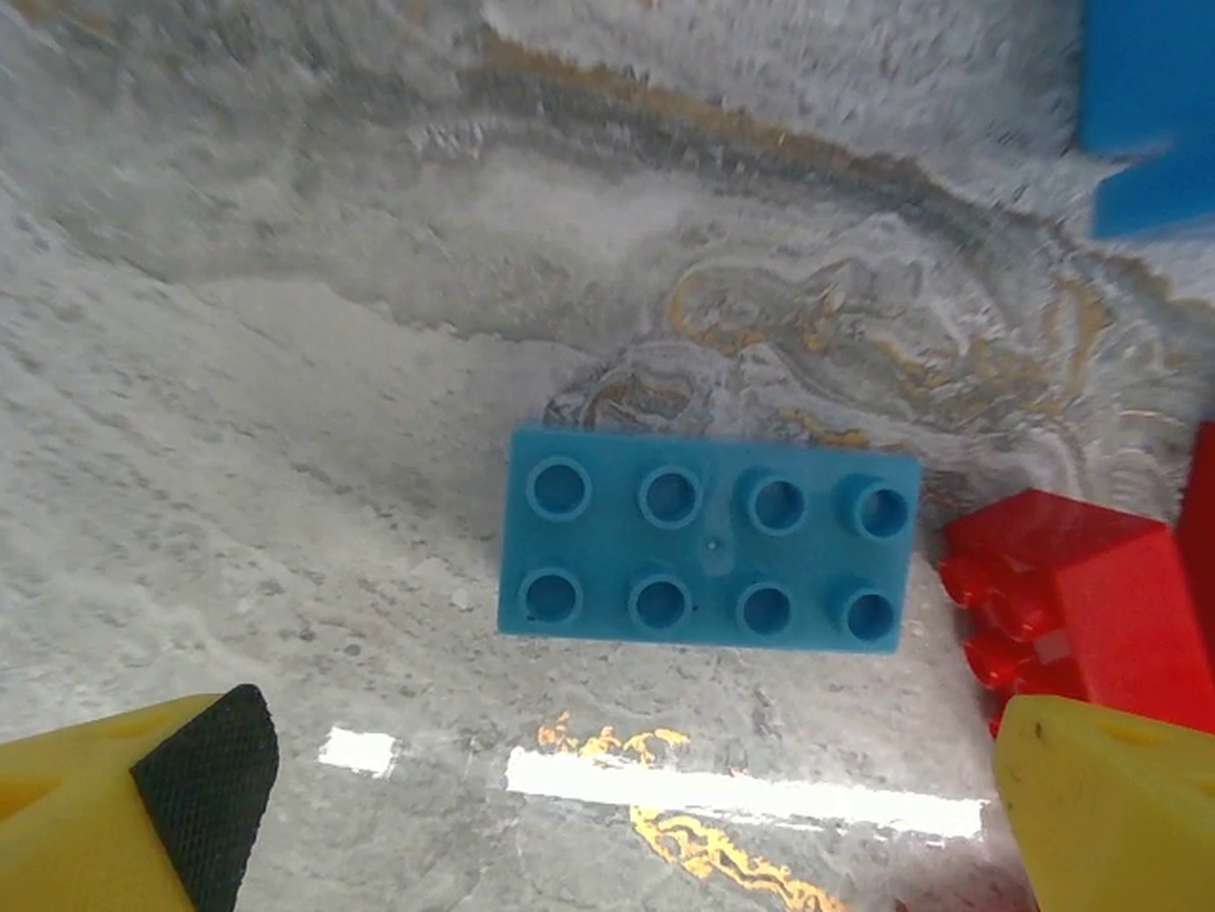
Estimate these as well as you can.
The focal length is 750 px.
[request] How wide must the gripper open to fit around the light blue lego @ (642, 540)?
(A) 2.1cm (B) 3.1cm
[reply] B
[request] What's the biggest dimension of the light blue lego @ (642, 540)?
(A) 6.3cm (B) 3.1cm (C) 12.5cm
[reply] A
[request] Can you tell how far the light blue lego @ (642, 540) is from the camera?
(A) 11.2cm (B) 23.5cm
[reply] A
